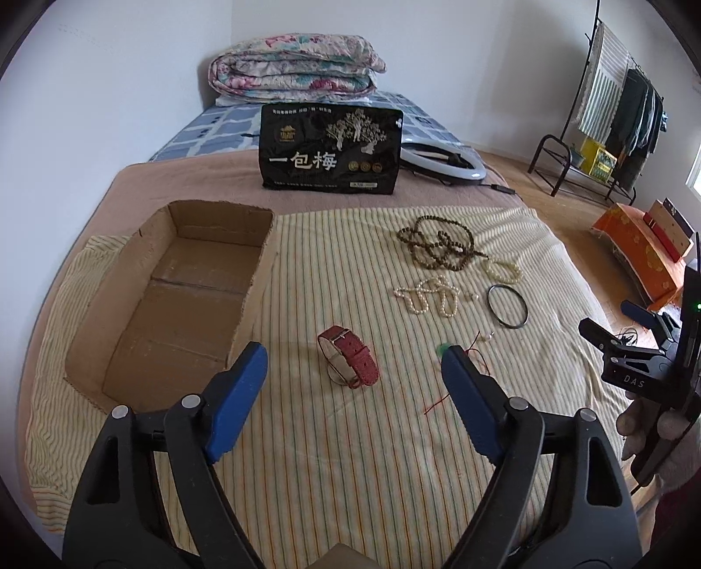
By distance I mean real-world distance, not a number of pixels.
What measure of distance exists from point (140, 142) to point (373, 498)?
0.88 metres

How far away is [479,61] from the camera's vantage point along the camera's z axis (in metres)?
1.20

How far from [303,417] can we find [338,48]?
117.8 cm

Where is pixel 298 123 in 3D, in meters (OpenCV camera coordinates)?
(-0.086, -0.247, 0.381)

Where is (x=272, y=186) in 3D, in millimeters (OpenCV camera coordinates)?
(-139, -157, 442)

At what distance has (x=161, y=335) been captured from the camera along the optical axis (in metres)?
0.23

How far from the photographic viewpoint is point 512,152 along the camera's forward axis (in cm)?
174.6

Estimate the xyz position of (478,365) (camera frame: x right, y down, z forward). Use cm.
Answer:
(13.8, 9.8, 26.0)

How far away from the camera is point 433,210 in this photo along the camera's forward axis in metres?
0.44

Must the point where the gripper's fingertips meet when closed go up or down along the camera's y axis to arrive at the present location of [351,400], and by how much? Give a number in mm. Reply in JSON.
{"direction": "down", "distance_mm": 78}

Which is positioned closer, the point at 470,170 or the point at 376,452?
the point at 376,452

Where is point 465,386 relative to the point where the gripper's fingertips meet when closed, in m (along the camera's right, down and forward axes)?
(0.041, 0.004, -0.047)

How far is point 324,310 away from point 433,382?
5.40 inches

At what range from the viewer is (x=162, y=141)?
24.49 inches

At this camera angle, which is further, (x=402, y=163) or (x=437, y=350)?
(x=402, y=163)

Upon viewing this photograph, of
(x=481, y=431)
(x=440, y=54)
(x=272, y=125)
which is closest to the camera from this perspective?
(x=481, y=431)

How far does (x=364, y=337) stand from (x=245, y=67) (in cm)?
112.8

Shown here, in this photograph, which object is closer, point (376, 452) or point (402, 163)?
point (376, 452)

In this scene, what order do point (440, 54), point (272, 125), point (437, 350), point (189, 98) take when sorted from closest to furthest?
point (437, 350) → point (272, 125) → point (189, 98) → point (440, 54)

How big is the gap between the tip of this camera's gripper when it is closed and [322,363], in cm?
13.1

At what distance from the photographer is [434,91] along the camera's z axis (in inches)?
54.66

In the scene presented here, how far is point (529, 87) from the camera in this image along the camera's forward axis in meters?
1.29

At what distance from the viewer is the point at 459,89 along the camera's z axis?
1375 mm

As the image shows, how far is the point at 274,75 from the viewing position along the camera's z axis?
0.85 meters

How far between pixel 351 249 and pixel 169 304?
239 mm

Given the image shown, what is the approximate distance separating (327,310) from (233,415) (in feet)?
0.70

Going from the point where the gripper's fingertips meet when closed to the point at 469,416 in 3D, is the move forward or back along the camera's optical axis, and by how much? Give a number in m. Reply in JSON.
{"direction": "back", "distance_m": 0.053}
